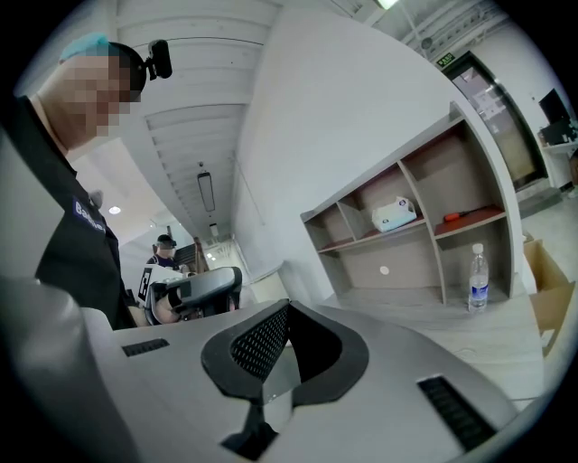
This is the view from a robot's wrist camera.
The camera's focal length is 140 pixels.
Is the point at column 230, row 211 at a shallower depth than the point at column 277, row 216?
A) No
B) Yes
A

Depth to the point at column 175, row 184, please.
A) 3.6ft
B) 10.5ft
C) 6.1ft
C

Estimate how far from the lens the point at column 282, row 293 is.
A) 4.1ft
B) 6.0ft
A

